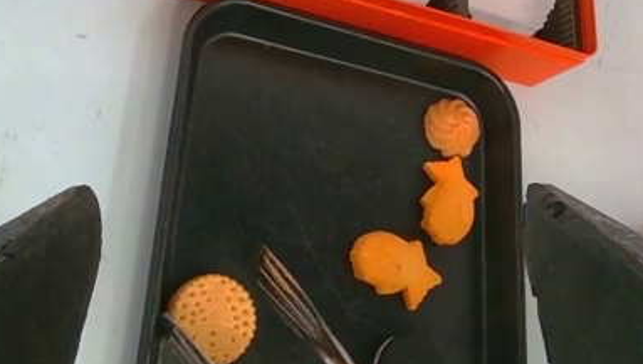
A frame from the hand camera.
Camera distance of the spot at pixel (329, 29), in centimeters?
44.7cm, roughly.
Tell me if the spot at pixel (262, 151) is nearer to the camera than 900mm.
Yes
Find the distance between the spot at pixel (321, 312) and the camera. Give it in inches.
About 16.9in.
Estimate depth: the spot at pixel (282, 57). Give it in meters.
It's about 0.454m away.
